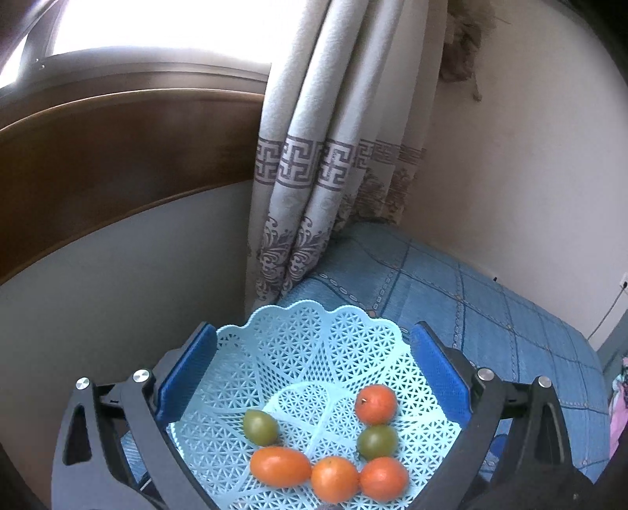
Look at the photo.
If I'm looking through this camera, how far away is the point at <169, 188>?
=> roughly 21 centimetres
Compute the depth of the point at <210, 387> in camera coordinates.
=> roughly 16 centimetres
Please report the distance between the lens and the point at <184, 122>.
=> roughly 18 centimetres
Give me the depth of the point at <345, 65>.
=> roughly 17 centimetres
Which is at less depth: the point at <459, 106> or the point at <386, 354>?
=> the point at <386, 354>
please estimate depth for the point at <214, 321>
=> roughly 35 centimetres
